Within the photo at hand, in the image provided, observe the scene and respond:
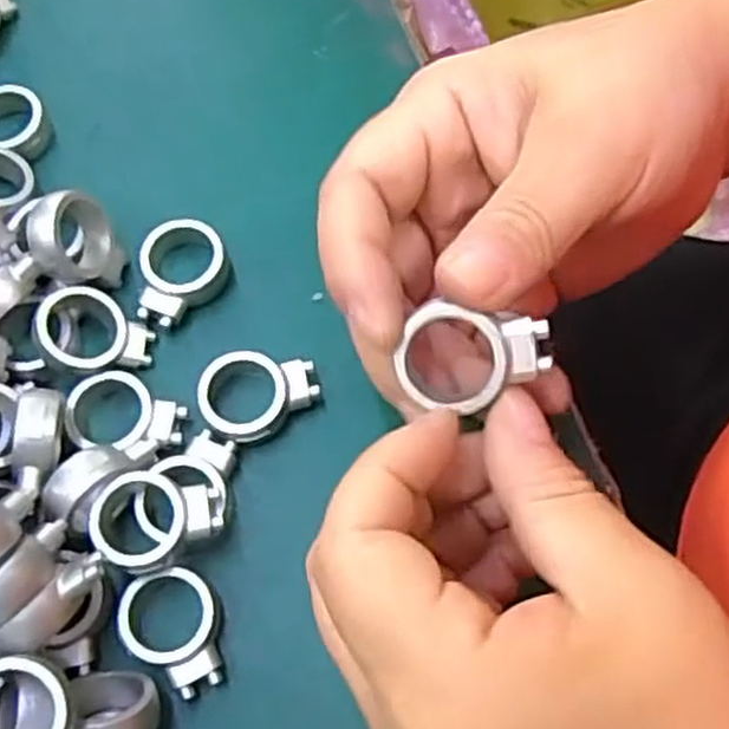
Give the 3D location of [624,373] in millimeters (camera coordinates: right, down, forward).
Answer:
(111, 5, 382)

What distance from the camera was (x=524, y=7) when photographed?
2.550 feet

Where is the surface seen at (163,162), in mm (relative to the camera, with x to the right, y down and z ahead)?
(-67, -67, 299)

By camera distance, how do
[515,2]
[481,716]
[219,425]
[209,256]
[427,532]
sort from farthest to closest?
[515,2] → [209,256] → [219,425] → [427,532] → [481,716]

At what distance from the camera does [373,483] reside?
177 mm

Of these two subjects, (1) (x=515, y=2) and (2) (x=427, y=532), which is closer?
(2) (x=427, y=532)

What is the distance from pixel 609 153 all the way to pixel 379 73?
12.6cm

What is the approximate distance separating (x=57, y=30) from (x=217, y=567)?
0.207 m

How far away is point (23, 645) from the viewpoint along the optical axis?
0.206 meters

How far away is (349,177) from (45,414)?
10.5 centimetres

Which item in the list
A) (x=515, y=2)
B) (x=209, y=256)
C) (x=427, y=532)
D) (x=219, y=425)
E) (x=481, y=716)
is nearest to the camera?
(x=481, y=716)

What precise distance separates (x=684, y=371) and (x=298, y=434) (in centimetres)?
19.4

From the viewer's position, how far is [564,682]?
0.495 ft

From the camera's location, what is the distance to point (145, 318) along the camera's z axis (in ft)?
0.883

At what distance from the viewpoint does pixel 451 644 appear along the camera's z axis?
0.153 metres

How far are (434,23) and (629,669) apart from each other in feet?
1.402

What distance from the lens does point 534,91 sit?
21.5 cm

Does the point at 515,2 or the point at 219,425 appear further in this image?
the point at 515,2

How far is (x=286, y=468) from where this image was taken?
0.836ft

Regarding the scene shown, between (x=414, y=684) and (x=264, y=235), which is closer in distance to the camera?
(x=414, y=684)

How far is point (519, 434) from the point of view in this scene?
0.631ft

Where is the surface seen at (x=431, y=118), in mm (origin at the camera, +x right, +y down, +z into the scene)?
(16, -58, 216)
